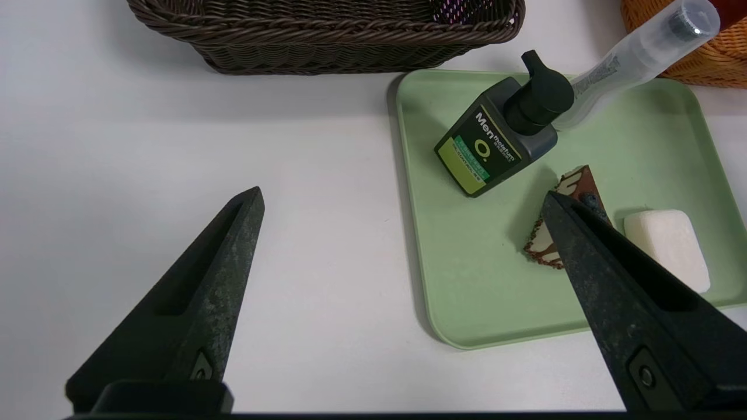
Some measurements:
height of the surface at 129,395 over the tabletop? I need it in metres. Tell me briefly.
It's 0.248 m up.
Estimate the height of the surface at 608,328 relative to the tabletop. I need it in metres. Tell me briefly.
Its height is 0.238 m.
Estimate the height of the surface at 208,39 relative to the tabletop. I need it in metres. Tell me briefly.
It's 0.092 m up.
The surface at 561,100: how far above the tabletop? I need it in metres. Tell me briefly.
It's 0.137 m up.
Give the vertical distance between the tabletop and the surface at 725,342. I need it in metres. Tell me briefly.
Its height is 0.261 m.
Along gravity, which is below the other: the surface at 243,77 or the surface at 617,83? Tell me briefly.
It's the surface at 243,77.
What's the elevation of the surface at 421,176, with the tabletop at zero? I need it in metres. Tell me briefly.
It's 0.000 m up.
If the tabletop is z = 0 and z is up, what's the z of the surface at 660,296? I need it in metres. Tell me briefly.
It's 0.248 m up.
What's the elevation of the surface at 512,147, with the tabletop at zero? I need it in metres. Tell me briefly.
Its height is 0.094 m.
